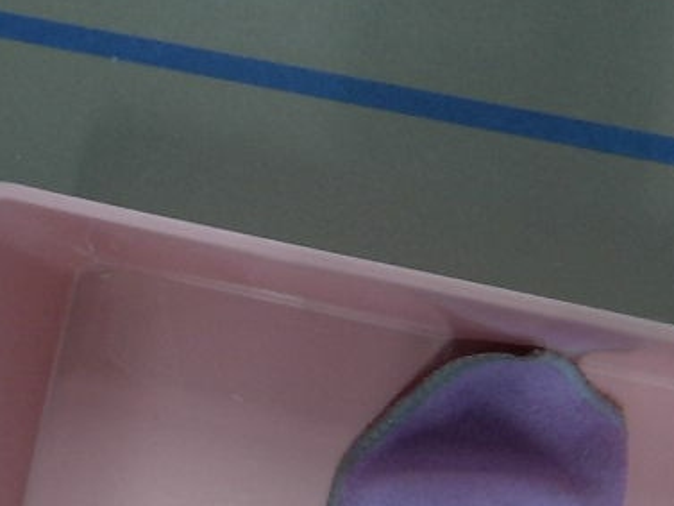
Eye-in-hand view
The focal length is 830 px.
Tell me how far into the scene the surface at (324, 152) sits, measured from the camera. 0.320 metres
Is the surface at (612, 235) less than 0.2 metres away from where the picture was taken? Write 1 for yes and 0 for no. 0
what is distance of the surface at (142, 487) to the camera 0.299 metres
